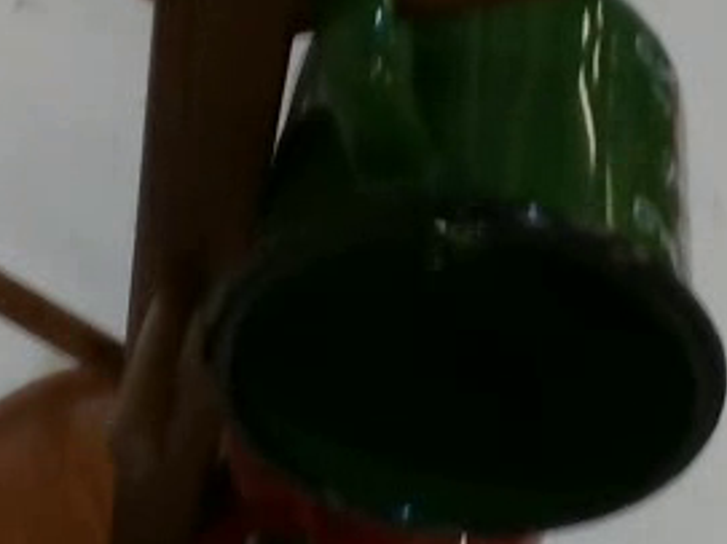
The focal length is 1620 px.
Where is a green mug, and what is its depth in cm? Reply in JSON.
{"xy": [462, 338], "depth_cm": 31.5}
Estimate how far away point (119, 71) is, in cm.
60.9
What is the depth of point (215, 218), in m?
0.30
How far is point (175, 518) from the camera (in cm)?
39.7
